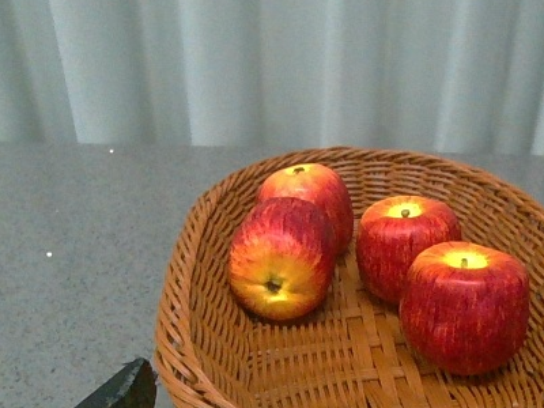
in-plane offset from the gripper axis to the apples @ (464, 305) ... Right: 6.1 cm and down: 8.9 cm.
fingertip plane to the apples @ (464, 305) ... 14.4 cm.
